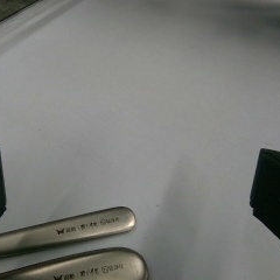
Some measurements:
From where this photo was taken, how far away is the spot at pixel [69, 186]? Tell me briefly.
Close to 13.0 centimetres.
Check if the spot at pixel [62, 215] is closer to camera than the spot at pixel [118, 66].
yep
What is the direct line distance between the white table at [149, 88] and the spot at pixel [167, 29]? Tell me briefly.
Somewhere around 9.5 centimetres.
